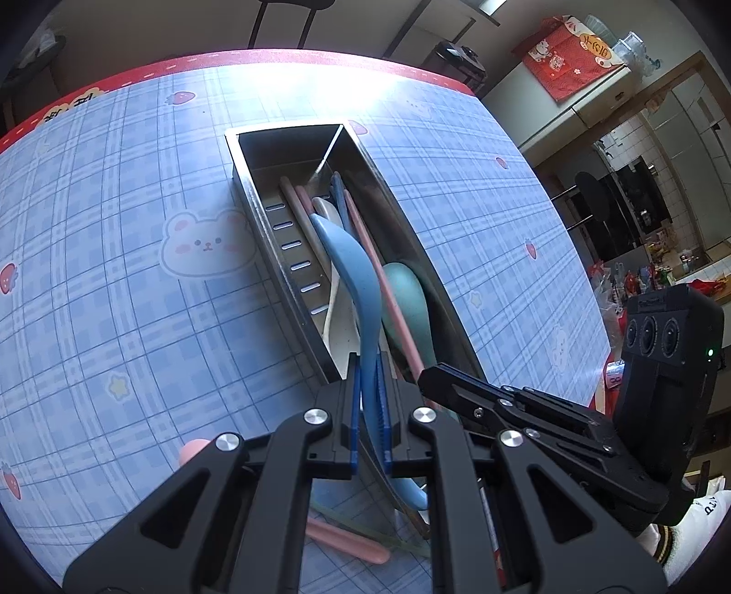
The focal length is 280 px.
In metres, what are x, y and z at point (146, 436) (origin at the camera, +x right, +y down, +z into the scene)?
(-0.125, 0.081, 0.109)

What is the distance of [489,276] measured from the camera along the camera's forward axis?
0.272 metres

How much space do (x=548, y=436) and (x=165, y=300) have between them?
21.2cm

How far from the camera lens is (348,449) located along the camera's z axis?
0.068 metres

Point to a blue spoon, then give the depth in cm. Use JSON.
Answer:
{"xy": [352, 265], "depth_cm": 10.9}

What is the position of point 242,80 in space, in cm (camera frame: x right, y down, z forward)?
(-13.0, -22.4, 21.4)

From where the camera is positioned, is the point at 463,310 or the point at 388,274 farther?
the point at 463,310

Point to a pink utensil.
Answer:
[346,543]

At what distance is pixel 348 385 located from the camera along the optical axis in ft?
0.310

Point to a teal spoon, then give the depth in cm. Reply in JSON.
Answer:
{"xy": [405, 297], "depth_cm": 17.7}

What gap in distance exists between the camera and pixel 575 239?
7.995ft

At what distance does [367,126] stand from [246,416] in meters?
0.285

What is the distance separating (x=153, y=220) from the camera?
0.479 feet

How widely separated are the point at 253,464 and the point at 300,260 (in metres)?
0.142

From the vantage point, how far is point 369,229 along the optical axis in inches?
8.25

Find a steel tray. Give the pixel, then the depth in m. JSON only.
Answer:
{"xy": [256, 201], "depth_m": 0.141}

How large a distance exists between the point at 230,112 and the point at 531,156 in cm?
194.7

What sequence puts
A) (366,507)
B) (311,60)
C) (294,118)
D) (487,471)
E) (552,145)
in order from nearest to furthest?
(487,471)
(366,507)
(294,118)
(311,60)
(552,145)

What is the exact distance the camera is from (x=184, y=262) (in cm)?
15.0

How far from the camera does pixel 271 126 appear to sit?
16.1cm

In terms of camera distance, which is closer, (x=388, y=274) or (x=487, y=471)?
(x=487, y=471)
